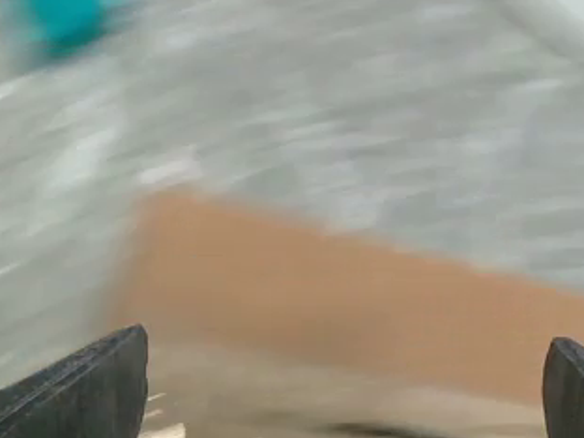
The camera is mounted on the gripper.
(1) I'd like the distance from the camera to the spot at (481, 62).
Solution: Roughly 55.7 centimetres from the viewpoint.
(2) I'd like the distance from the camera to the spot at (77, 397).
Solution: Roughly 11.8 centimetres from the viewpoint.
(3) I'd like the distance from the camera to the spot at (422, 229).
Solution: Roughly 46.1 centimetres from the viewpoint.
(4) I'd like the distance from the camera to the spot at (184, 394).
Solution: Roughly 25.1 centimetres from the viewpoint.
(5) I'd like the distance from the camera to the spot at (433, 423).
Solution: Roughly 28.0 centimetres from the viewpoint.
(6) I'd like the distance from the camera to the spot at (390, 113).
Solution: Roughly 49.6 centimetres from the viewpoint.
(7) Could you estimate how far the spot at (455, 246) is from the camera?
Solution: Its depth is about 46.4 centimetres.
